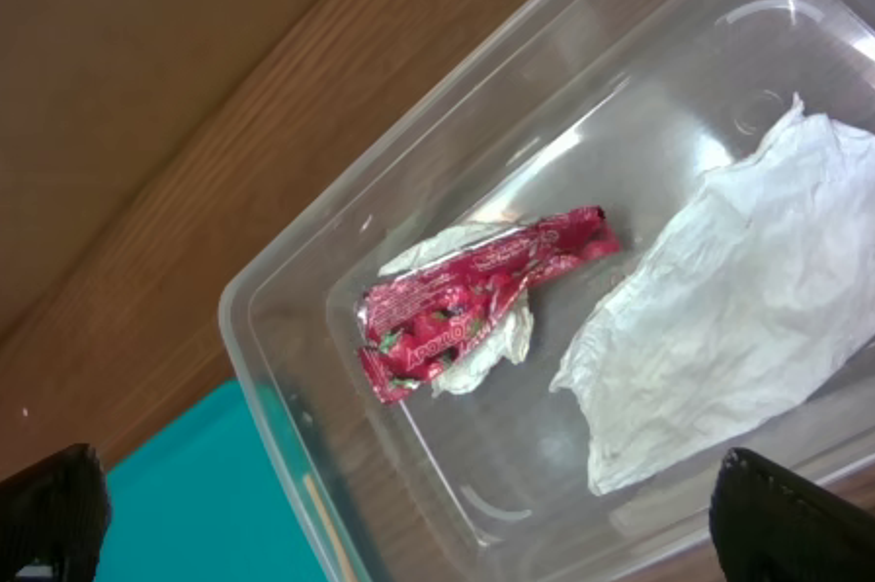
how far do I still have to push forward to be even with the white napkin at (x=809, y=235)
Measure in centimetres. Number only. 17
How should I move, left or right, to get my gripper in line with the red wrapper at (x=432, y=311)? right
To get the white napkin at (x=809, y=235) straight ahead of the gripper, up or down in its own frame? down
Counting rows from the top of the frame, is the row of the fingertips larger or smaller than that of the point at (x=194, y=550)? smaller
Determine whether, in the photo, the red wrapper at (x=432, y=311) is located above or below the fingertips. above
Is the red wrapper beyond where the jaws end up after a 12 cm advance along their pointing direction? yes
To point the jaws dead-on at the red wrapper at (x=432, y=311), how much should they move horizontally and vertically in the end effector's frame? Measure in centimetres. 1 right and 9 down
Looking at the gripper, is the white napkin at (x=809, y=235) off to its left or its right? right
